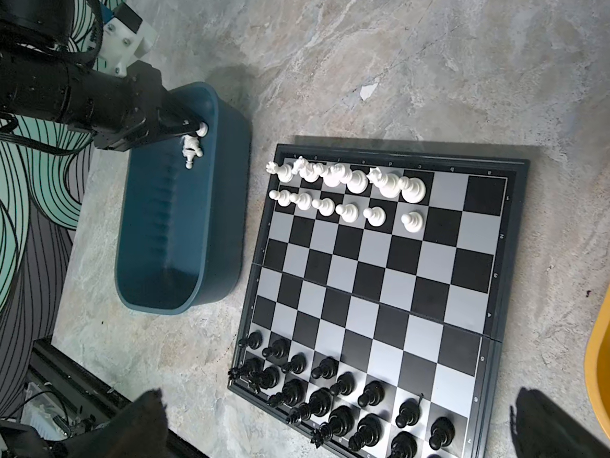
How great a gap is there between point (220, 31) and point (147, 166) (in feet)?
0.69

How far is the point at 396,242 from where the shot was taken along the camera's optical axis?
0.29 m

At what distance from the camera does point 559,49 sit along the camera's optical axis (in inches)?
9.99

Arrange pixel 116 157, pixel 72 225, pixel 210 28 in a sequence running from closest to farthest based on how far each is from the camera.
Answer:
pixel 210 28
pixel 116 157
pixel 72 225

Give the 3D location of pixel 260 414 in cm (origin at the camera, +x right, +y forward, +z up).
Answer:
(-4.4, 38.8, -18.1)

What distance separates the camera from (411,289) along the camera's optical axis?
284 mm

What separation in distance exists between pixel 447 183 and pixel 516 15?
0.15 metres

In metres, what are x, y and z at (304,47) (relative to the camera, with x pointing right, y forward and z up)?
(0.002, 0.411, 0.202)

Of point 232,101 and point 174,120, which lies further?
point 232,101

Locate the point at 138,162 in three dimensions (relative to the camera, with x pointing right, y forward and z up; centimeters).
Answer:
(-21.6, 48.4, 8.4)

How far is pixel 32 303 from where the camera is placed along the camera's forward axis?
700 millimetres

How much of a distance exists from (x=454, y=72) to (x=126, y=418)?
32.7 centimetres

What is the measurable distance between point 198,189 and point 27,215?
39.3 cm

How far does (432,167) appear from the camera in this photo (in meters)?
0.28

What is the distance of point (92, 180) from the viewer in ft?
2.21

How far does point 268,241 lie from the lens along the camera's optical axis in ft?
1.25

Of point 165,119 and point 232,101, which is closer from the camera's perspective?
point 165,119

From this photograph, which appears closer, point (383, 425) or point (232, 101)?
point (383, 425)

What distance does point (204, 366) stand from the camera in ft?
1.46

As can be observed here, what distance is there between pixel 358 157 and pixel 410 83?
0.279ft

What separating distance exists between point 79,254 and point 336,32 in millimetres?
567

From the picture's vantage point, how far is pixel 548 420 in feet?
0.25

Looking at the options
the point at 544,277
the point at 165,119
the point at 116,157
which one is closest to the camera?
the point at 544,277
